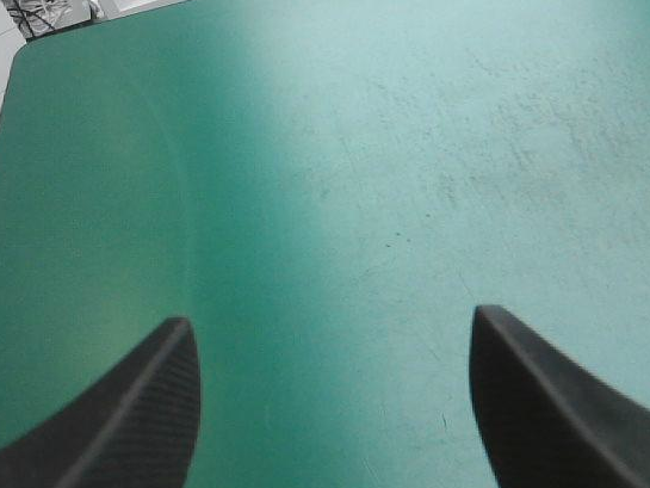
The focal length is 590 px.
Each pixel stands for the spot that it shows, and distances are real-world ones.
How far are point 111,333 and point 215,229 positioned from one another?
115 millimetres

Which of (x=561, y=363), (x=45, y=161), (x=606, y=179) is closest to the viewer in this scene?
(x=561, y=363)

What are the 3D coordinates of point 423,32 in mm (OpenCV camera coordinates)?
(105, -224, 612)

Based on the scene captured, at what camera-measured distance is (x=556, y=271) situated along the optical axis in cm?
43.0

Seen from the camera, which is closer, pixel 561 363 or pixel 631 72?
pixel 561 363

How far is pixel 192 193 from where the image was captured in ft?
1.75

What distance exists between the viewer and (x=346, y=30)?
2.088ft

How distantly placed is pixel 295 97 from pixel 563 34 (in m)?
0.27

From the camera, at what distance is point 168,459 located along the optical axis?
0.339 feet

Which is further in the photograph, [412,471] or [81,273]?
[81,273]

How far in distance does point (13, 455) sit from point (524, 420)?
7.1 cm

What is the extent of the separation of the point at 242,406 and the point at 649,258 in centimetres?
30.3

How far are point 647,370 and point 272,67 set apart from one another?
442 millimetres

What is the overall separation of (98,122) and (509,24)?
0.44m

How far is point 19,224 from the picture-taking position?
54.6cm

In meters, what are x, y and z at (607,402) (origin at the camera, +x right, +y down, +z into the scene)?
(0.038, 0.021, 0.082)

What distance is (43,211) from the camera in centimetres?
55.1

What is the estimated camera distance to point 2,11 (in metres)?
1.50

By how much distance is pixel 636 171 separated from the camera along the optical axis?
18.41 inches

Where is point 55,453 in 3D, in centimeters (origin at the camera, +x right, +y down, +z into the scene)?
(-3.3, 2.6, 7.5)

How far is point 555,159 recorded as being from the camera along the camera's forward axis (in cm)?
48.8

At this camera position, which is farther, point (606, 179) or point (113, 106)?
point (113, 106)

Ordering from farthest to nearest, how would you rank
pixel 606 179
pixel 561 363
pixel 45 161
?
pixel 45 161, pixel 606 179, pixel 561 363
